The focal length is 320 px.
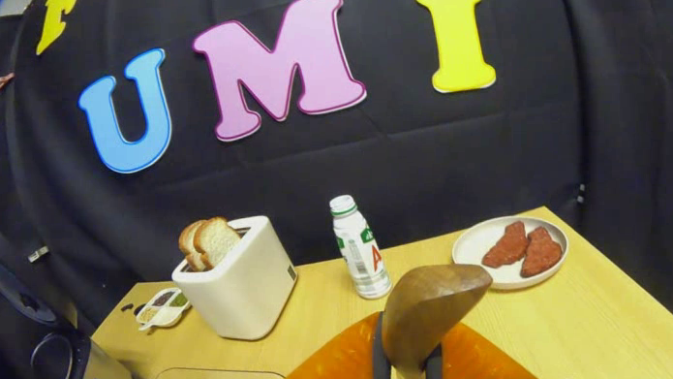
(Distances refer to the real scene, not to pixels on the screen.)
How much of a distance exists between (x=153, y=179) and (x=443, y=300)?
0.82m

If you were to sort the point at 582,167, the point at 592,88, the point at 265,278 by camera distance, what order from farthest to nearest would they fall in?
the point at 582,167, the point at 592,88, the point at 265,278

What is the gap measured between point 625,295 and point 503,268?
0.21 metres

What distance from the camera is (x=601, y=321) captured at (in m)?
0.25

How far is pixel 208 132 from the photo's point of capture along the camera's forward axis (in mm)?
683

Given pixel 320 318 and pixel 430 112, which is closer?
pixel 320 318

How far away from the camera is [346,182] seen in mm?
712

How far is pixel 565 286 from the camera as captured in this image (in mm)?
344

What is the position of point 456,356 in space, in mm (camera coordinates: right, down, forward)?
(40, 71, 94)

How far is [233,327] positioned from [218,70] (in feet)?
1.95

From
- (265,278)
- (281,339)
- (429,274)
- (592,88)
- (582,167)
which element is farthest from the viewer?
(582,167)

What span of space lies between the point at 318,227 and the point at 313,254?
0.09m

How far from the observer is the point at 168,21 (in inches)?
23.61

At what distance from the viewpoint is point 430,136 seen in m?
0.67

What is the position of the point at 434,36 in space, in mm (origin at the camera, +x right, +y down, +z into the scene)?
(205, -395, 601)

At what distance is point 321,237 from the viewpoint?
29.83 inches

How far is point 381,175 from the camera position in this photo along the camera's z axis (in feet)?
2.31

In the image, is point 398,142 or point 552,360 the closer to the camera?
point 552,360

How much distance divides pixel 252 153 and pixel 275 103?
0.455ft

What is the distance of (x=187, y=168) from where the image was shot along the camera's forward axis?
710mm

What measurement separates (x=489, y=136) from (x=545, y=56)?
30.0 centimetres

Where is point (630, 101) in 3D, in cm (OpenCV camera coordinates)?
(69.7, -24.5, 47.1)

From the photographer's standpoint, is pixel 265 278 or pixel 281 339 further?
pixel 265 278
